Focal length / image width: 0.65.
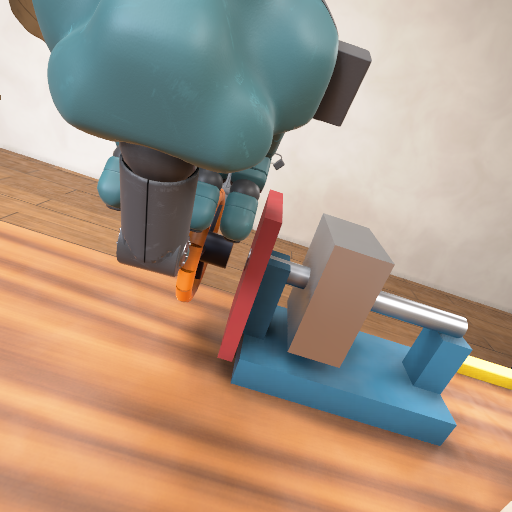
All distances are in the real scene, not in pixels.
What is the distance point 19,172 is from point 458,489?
320.6cm

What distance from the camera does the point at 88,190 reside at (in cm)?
274.5

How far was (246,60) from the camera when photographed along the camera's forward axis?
0.413ft

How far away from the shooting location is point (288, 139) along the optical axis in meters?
2.784

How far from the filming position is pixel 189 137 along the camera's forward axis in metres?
0.123

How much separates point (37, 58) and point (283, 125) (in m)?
3.428

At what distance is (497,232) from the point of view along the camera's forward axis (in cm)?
294.8

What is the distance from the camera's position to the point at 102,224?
90.28 inches

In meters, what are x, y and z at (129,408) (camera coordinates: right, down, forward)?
(-0.097, 0.117, 0.262)

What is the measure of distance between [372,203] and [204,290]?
2757 millimetres

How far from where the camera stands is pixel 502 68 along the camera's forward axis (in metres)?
2.478

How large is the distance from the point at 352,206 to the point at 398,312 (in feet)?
9.090

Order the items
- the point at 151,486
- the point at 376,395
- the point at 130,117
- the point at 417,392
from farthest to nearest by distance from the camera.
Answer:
the point at 417,392, the point at 376,395, the point at 151,486, the point at 130,117

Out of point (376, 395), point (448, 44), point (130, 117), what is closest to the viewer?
point (130, 117)

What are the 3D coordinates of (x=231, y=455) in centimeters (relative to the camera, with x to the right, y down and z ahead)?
(-1.8, 14.8, 25.3)

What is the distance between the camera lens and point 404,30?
2.435 m

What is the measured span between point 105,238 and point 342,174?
1907 mm

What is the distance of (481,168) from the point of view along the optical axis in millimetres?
2755

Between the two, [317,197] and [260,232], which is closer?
[260,232]

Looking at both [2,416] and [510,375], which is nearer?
[2,416]

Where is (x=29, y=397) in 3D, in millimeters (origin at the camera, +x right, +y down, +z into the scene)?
(-163, 102, 245)

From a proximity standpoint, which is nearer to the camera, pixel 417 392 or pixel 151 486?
pixel 151 486

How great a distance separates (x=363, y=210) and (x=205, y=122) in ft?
9.910
